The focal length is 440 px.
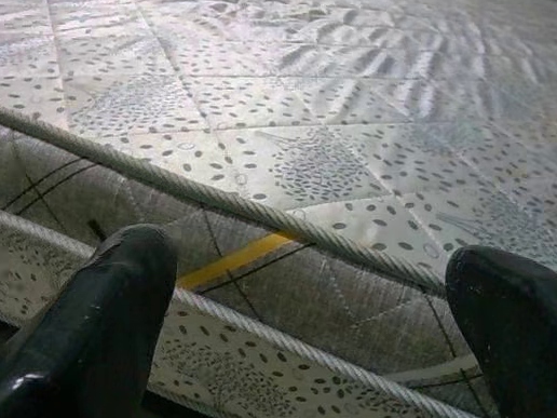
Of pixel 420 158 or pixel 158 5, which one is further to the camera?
pixel 158 5

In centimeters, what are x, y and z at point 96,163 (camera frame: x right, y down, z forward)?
(-11.4, -2.8, 27.7)

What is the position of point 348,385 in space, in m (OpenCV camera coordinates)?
(0.042, 0.107, 0.261)

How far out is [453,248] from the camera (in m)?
0.259

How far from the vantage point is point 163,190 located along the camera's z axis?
0.879ft

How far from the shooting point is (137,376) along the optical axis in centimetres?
8.0

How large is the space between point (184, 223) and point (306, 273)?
0.259 feet

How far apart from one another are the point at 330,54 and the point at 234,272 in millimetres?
342

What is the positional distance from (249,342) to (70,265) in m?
0.131

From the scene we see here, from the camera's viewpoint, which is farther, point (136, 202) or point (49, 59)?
point (49, 59)

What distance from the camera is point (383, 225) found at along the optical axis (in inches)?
10.49

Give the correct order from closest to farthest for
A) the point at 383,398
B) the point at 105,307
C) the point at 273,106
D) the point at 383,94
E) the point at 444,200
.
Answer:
the point at 105,307, the point at 383,398, the point at 444,200, the point at 273,106, the point at 383,94

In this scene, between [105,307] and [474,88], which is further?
[474,88]

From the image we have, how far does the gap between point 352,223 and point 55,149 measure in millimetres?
194

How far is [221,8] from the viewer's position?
23.23 inches

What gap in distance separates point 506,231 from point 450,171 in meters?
0.070

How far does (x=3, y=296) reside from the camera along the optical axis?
357mm

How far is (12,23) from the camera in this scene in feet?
1.415

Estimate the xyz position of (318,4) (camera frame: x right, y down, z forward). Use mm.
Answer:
(64, -318, 694)

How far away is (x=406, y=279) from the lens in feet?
0.788

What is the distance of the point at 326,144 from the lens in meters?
0.336

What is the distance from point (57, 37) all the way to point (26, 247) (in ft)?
0.731

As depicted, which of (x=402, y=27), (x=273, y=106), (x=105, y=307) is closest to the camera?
(x=105, y=307)
